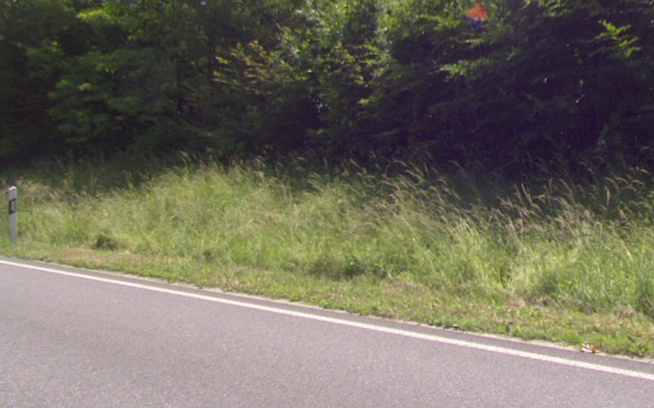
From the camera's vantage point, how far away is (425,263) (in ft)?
34.6

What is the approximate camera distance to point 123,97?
2853 cm

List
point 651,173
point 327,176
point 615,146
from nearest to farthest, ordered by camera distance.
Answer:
point 651,173 < point 615,146 < point 327,176

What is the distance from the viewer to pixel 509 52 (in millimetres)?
13801

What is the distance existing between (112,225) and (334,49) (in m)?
6.74

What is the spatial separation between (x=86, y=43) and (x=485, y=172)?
18874 mm

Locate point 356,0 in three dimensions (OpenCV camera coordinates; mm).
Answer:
(739, -4713, 19054)

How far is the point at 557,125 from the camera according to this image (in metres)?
13.4

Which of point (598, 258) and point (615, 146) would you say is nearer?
point (598, 258)

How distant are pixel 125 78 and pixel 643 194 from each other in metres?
22.0

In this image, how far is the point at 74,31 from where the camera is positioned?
29134mm

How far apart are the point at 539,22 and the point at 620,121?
217 centimetres

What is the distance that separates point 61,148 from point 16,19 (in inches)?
198

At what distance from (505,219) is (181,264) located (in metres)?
5.22

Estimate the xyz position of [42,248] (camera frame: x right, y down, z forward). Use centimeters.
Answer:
(-544, 80, 1674)

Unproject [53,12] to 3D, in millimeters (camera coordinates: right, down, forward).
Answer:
(-9347, -6479, 29145)

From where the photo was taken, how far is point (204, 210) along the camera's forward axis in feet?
51.9

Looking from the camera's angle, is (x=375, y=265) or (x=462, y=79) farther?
(x=462, y=79)

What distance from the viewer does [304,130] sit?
20.0 metres

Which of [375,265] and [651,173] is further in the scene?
[651,173]

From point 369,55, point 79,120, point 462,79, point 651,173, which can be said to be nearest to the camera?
point 651,173

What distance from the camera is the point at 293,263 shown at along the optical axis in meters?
12.0

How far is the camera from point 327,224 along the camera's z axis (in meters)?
12.5
